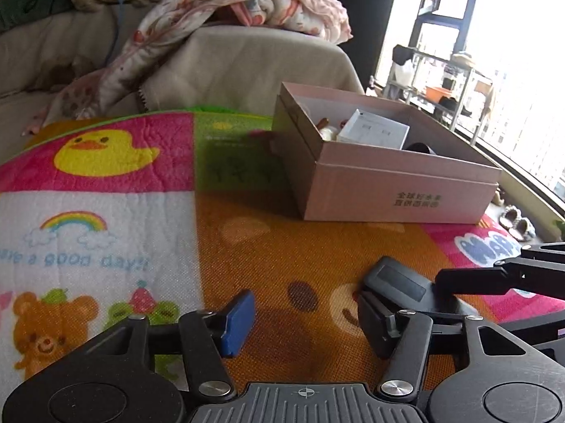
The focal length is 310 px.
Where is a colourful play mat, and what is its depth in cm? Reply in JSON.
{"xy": [98, 216], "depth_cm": 19.6}
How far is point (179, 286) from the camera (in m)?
0.169
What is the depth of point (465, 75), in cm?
179.1
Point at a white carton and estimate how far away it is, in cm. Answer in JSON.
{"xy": [375, 131], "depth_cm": 32.5}
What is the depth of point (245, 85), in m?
0.434
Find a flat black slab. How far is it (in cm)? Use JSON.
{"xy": [404, 288], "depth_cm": 19.3}
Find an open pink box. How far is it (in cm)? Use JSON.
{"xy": [387, 195], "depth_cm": 24.6}
